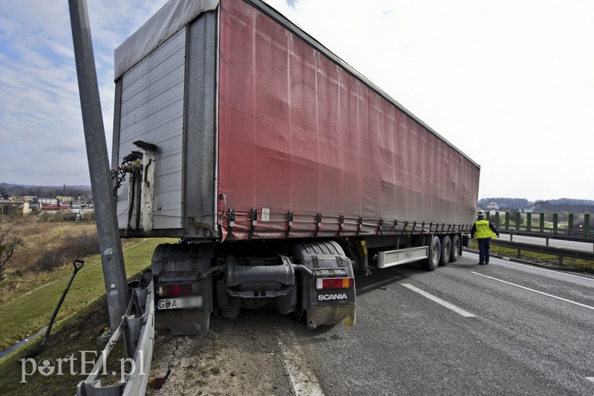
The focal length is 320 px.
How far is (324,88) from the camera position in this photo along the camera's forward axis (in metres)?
5.21

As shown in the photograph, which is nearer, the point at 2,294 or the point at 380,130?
the point at 380,130

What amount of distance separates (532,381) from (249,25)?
4.98 m

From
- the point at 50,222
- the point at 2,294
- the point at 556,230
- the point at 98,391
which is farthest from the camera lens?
the point at 50,222

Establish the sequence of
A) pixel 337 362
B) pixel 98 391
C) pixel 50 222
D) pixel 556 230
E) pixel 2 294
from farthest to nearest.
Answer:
pixel 50 222
pixel 556 230
pixel 2 294
pixel 337 362
pixel 98 391

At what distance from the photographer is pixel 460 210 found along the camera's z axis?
12.2m

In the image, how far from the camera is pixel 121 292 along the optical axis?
3.84 m

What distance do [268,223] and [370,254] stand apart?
430cm

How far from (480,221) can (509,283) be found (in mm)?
4444

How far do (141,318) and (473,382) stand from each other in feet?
10.3

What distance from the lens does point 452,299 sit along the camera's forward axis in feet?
20.6

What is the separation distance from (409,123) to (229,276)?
6.42 m

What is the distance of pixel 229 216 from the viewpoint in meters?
3.63

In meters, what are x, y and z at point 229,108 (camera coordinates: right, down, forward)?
(-0.78, -1.03, 3.71)

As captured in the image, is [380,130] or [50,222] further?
[50,222]

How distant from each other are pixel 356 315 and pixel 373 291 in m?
1.91

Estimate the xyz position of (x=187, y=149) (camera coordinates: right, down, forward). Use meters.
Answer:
(-1.28, -0.57, 3.75)

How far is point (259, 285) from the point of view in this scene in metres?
3.94

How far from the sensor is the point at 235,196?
3.74 metres

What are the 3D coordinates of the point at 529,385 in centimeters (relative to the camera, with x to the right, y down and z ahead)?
(222, 180, 307)

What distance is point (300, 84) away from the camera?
4.75m

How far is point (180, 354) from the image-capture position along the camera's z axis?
344cm

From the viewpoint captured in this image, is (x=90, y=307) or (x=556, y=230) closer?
(x=90, y=307)
